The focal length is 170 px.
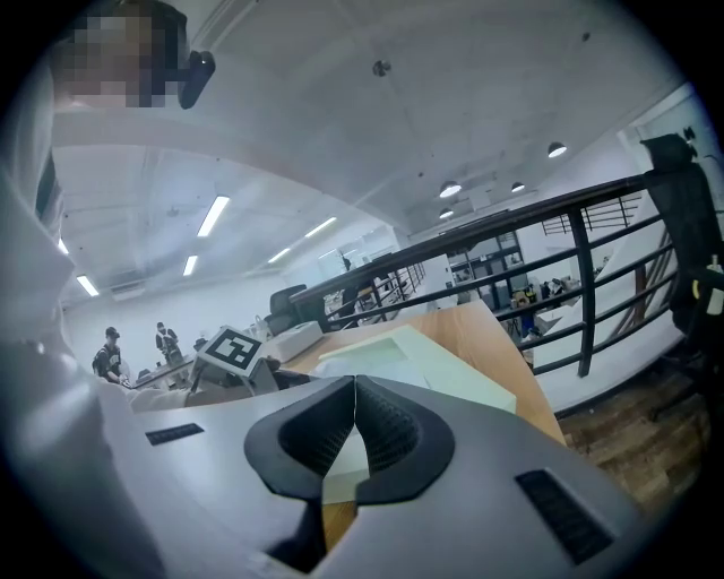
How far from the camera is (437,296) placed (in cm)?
71.5

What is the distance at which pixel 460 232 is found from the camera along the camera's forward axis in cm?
60.9

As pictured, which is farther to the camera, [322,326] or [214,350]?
[322,326]

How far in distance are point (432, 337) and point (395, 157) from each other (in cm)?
371.8

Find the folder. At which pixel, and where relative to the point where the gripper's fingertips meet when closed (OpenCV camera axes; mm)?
[430, 368], offset (109, 57, 113)

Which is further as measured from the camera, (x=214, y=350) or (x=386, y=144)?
(x=386, y=144)

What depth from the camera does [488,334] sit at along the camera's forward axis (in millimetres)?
317

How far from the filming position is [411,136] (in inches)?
95.71

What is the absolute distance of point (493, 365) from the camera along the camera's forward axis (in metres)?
0.225

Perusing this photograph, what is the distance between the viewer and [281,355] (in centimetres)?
60.2

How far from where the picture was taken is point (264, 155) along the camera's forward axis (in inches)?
42.40

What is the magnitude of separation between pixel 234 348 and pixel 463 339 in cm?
42.4

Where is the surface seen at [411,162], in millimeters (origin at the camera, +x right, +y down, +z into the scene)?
(1137, -2773, 3105)

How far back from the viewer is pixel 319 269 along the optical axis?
538.6 cm

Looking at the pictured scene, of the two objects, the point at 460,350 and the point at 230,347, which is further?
the point at 460,350

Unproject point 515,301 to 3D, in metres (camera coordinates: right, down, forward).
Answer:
(5.829, 0.398, 5.059)

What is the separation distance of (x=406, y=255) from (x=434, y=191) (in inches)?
200.67

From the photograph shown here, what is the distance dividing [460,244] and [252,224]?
4.394 meters
